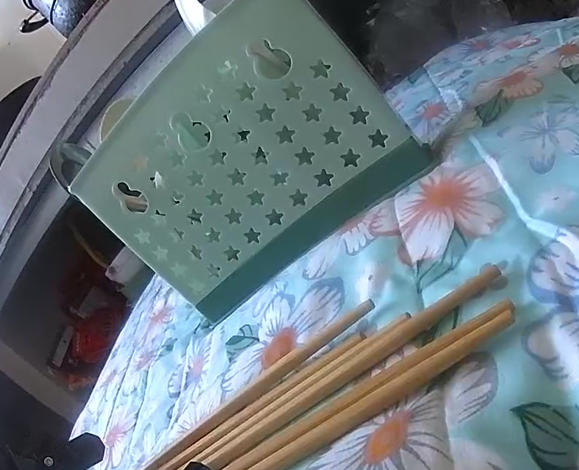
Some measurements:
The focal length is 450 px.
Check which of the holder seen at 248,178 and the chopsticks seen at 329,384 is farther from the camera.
Farther: the holder
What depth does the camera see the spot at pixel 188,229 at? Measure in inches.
Depth: 10.6 in.
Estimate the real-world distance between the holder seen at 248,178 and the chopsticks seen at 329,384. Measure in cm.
About 13.4 cm, straight-line.
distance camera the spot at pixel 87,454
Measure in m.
Close to 0.207 m.
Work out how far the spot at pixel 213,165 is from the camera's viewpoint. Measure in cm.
Depth: 25.0 cm.
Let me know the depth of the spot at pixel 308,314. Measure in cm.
Estimated at 19.9 cm.
